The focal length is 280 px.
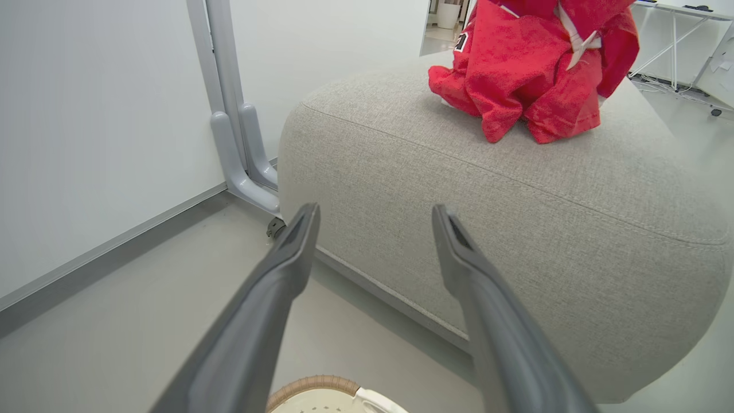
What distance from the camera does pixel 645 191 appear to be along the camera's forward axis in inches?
9.69

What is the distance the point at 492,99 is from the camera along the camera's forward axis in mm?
278

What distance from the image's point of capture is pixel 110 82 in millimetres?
391

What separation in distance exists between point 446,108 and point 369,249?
0.665 feet

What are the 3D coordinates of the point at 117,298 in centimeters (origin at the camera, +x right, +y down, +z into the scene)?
(-42.9, 17.1, 46.5)

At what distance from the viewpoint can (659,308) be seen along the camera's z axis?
0.229 metres

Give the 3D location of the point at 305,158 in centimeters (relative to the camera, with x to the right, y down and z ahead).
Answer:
(-8.4, -5.6, 38.4)

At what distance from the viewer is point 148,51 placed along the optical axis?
1.371ft

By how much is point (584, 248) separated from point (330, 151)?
11.19 inches

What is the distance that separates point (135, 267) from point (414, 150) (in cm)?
56.4

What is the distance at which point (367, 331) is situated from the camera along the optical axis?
464 mm

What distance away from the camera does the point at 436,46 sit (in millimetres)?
3269

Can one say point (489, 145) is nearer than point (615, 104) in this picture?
Yes

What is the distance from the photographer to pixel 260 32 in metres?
0.567

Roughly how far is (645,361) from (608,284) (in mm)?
94

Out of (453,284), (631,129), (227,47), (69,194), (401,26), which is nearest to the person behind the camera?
(453,284)

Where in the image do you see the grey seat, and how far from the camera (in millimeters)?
(516, 229), 266 millimeters

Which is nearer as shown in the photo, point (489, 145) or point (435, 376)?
point (489, 145)
